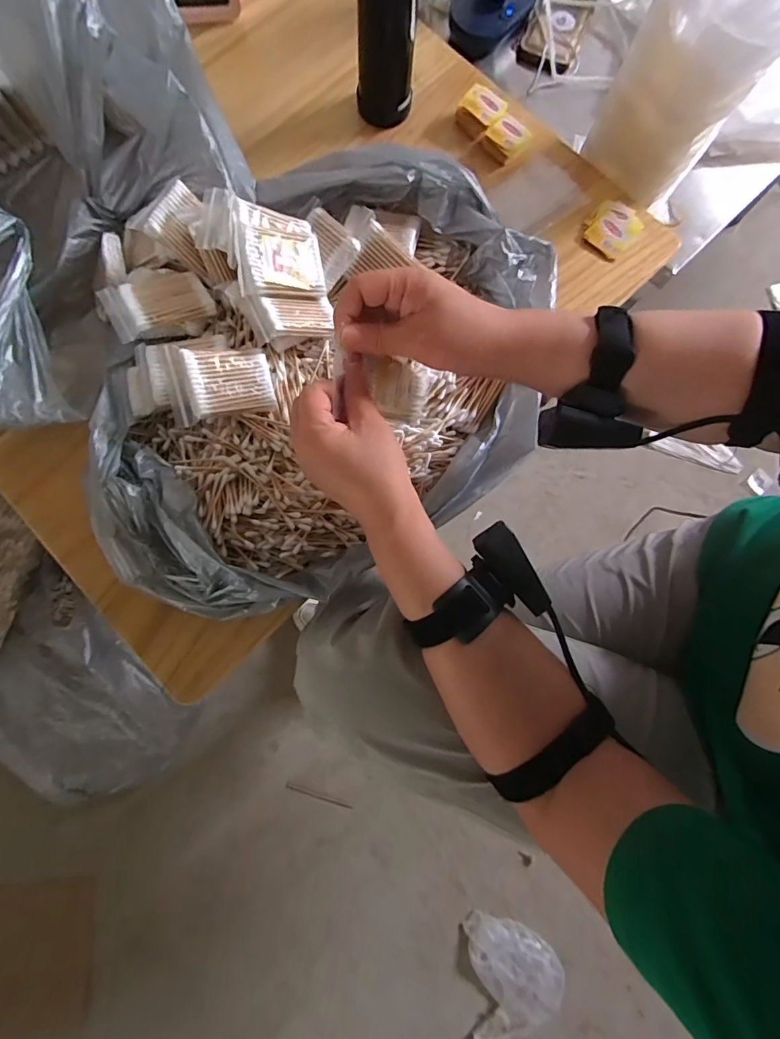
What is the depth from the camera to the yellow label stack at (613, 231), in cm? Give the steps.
Edge pixels: (630, 207), (595, 250)
Physical size across the line of sight ≈ 6.8 cm
Size in pixels = √((630 - 595)² + (250 - 207)²) = 55 px
Focal length ≈ 460 px
Distance = focal length × physical size / size in pixels = 460 × 6.8 / 55 = 56.9 cm
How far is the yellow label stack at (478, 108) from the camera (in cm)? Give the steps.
Edge pixels: (495, 93), (461, 128)
Physical size across the line of sight ≈ 6.1 cm
Size in pixels = √((495 - 461)² + (128 - 93)²) = 49 px
Distance = focal length × physical size / size in pixels = 460 × 6.1 / 49 = 57.3 cm
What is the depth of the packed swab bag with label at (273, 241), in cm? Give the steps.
Edge pixels: (249, 202), (249, 295)
Physical size across the line of sight ≈ 8.3 cm
Size in pixels = 295 - 202 = 93 px
Distance = focal length × physical size / size in pixels = 460 × 8.3 / 93 = 41.1 cm
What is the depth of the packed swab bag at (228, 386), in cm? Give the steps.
Edge pixels: (168, 390), (274, 390)
Physical size across the line of sight ≈ 9.3 cm
Size in pixels = 274 - 168 = 106 px
Distance = focal length × physical size / size in pixels = 460 × 9.3 / 106 = 40.4 cm
